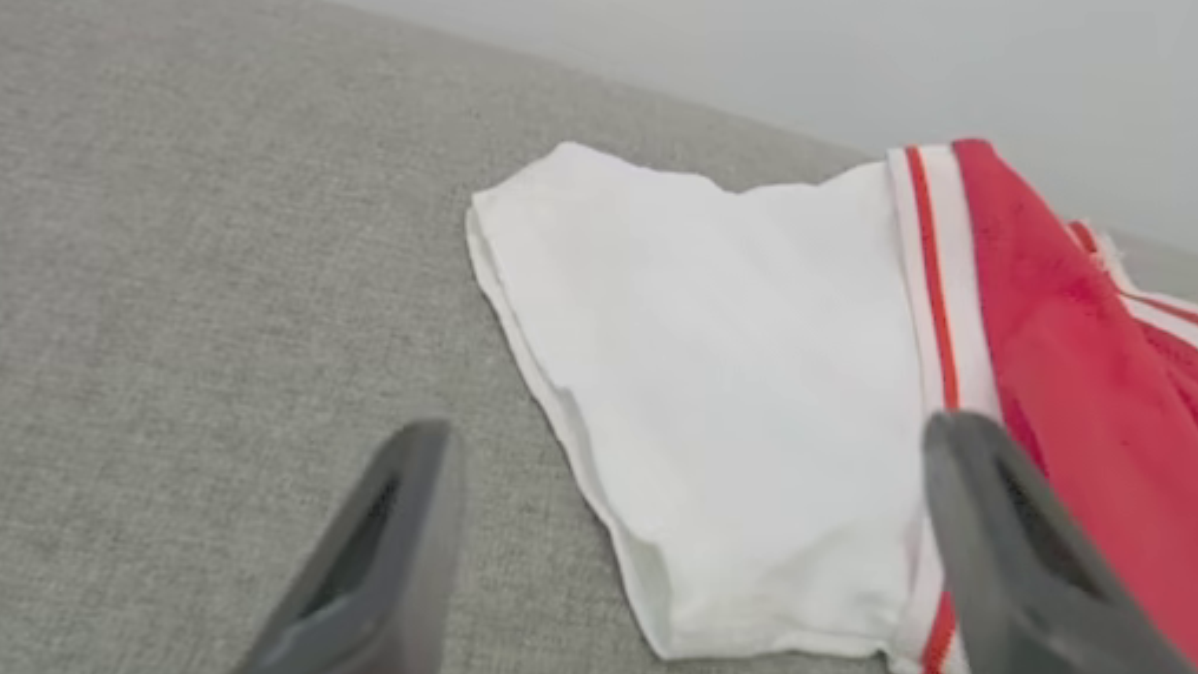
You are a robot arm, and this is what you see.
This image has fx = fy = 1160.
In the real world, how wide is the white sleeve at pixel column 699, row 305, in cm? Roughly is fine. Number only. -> 9
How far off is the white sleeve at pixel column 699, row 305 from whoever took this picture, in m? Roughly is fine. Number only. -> 0.26
